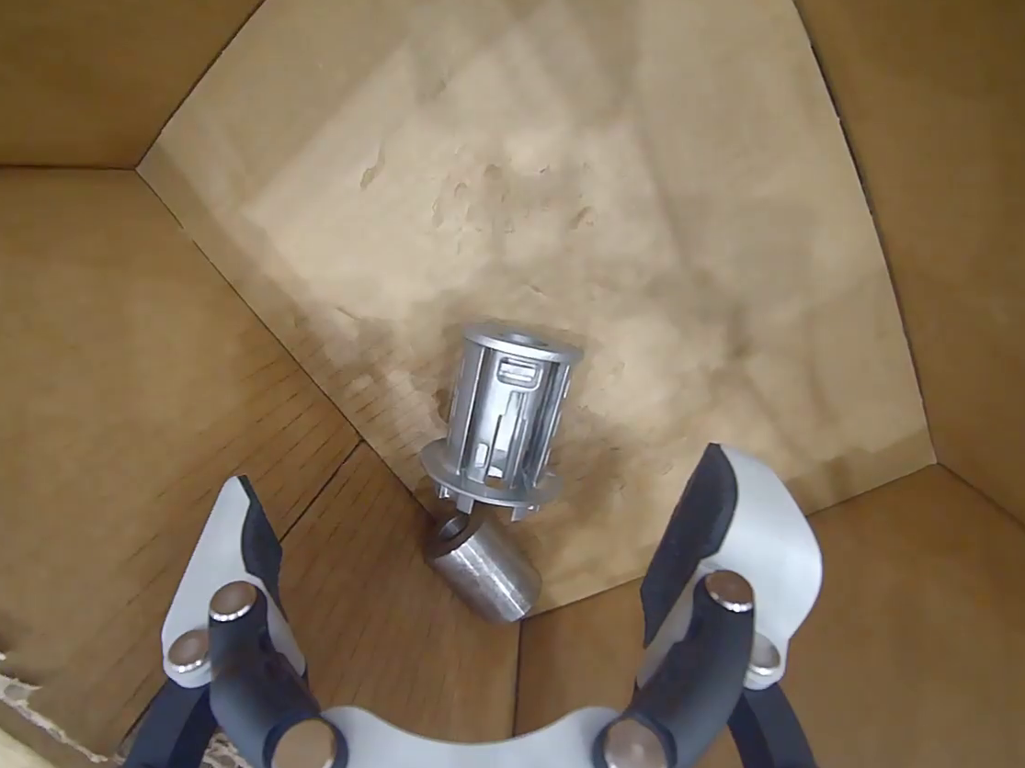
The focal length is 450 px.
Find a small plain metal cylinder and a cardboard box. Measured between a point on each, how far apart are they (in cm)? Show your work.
Small plain metal cylinder: pixel (481, 576), depth: about 20.0 cm
Cardboard box: pixel (54, 315), depth: about 12.2 cm
Offset in the image plane: about 15.4 cm
Depth offset = 20.0 - 12.2 = 7.8 cm
Distance = sqrt(offset in the image plane^2 + depth offset^2) = sqrt(15.4^2 + 7.8^2) = 17.3 cm
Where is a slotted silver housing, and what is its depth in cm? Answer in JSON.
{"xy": [506, 414], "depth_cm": 15.9}
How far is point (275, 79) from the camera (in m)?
0.153
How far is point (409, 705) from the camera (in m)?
0.166
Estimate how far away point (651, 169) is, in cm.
15.1
